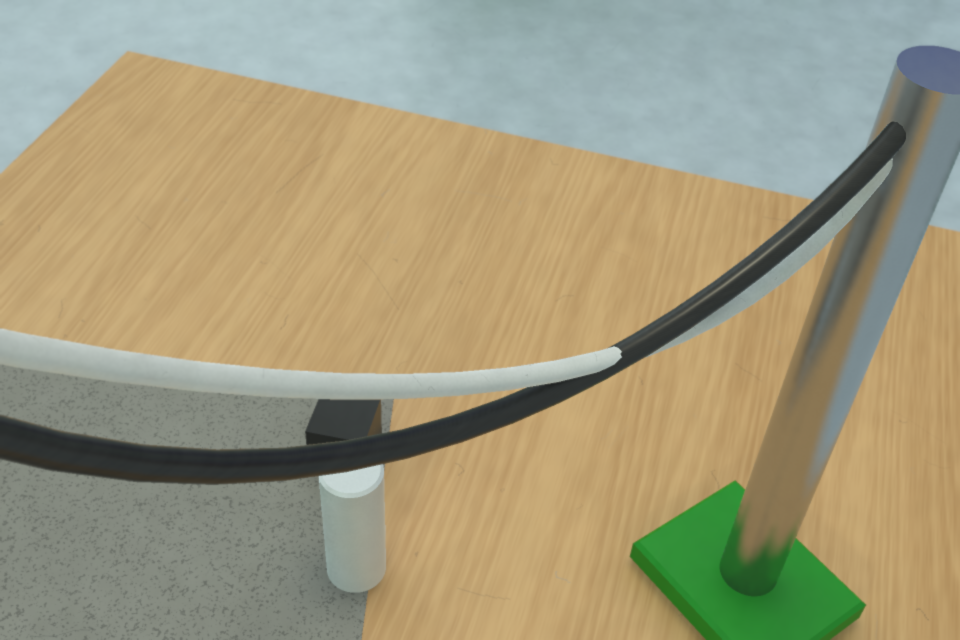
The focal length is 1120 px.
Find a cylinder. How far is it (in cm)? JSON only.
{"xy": [354, 527], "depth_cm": 46.5}
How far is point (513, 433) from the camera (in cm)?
57.3
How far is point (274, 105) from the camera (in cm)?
77.2
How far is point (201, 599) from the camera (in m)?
0.496
